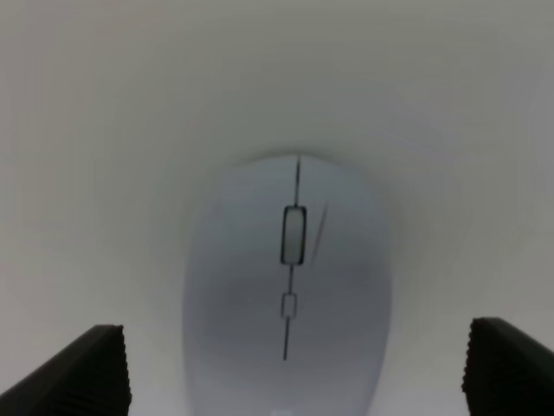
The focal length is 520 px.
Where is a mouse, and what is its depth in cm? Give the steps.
Location: (287, 296)
Edge pixels: (184, 285), (390, 285)
Size in the image = 390 − 184 = 206 px
Real size ≈ 6.5 cm
Depth = focal length × real size / size in the image = 520 × 6.5 / 206 = 16.4 cm
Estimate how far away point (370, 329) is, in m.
0.169
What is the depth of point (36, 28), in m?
0.149
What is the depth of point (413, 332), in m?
0.168
